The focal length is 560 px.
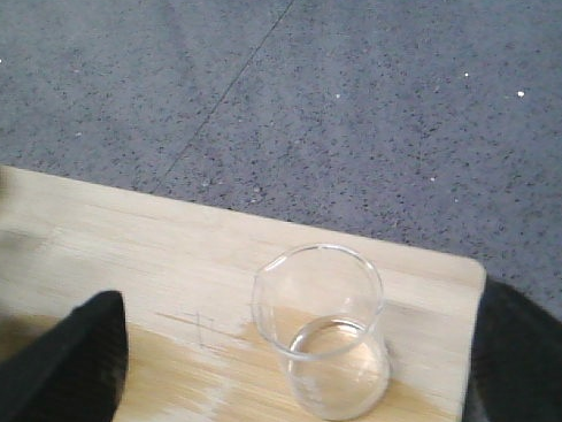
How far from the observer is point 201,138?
1.352 ft

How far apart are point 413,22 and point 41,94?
0.325 metres

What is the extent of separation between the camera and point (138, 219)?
0.342 metres

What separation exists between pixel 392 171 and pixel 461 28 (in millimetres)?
173

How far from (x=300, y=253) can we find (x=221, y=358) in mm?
76

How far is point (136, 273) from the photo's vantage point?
12.43 inches

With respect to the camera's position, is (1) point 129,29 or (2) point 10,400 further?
(1) point 129,29

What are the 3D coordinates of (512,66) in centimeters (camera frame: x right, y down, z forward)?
(16.9, -10.6, 40.1)

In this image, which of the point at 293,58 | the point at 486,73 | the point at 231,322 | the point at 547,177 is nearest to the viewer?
the point at 231,322

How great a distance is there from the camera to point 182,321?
0.947ft

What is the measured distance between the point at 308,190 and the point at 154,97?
7.02 inches

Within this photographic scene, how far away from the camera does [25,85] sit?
510 millimetres

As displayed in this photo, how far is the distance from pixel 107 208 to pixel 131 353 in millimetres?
252

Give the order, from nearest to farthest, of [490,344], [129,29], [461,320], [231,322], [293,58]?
[490,344] < [461,320] < [231,322] < [293,58] < [129,29]

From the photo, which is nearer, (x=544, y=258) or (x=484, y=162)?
(x=544, y=258)

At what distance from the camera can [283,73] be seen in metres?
0.450

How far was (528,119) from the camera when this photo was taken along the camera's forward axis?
36.2cm

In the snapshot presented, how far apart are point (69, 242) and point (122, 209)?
0.034 m

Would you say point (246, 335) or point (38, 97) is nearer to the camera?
point (246, 335)

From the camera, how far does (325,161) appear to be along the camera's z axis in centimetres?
37.2

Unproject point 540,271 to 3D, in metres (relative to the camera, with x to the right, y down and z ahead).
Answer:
(0.133, 0.031, 0.286)

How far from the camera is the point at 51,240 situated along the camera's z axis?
34.5 cm

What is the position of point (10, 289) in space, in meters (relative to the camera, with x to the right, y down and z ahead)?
(-0.149, 0.043, 0.326)
